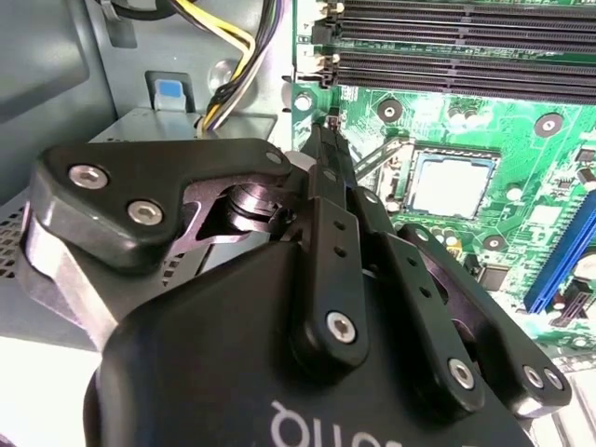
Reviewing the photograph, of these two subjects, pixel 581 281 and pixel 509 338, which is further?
pixel 581 281

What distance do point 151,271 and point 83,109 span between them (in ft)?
0.530

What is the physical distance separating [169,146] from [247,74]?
0.287 feet

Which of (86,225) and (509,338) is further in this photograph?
(509,338)

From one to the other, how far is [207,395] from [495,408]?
0.063 meters

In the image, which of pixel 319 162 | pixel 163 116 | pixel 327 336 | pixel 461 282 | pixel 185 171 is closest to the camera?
pixel 327 336

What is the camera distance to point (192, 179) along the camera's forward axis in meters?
0.090

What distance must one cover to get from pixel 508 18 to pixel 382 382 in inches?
6.01

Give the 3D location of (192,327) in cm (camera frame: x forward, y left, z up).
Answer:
(6.2, 1.8, -1.8)

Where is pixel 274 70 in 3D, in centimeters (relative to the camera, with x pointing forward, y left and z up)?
(18.9, 1.1, 7.8)

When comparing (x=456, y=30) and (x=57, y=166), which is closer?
(x=57, y=166)

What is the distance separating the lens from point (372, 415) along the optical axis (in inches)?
2.52

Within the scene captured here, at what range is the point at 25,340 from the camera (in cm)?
9.2

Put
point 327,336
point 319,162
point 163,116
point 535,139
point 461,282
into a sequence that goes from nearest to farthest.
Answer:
point 327,336 → point 461,282 → point 319,162 → point 535,139 → point 163,116

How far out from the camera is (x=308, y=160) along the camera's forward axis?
14.5 centimetres

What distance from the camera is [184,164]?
0.093m

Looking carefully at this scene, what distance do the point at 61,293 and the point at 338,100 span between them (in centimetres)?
14.8

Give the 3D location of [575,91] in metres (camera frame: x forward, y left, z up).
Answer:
(0.159, -0.122, 0.057)

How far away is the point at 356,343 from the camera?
68mm

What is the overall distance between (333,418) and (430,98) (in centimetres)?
15.9

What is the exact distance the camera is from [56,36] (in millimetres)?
170

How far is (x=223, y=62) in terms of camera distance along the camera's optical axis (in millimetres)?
192

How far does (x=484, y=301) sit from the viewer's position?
0.110 meters
